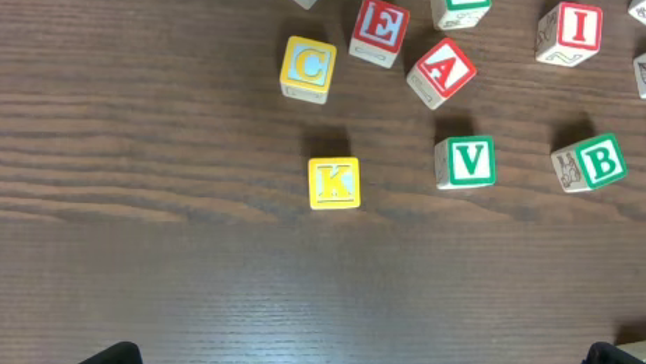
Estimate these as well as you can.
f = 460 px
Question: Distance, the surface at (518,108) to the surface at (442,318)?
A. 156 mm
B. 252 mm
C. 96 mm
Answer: A.

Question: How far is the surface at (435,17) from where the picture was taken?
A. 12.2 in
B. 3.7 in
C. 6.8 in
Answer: A.

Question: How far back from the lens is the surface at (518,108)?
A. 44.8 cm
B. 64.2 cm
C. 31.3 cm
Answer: C.

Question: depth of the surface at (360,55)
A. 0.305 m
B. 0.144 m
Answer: A.

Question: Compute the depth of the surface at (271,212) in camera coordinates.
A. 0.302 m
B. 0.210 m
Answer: A.

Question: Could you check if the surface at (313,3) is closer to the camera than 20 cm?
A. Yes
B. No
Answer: B.

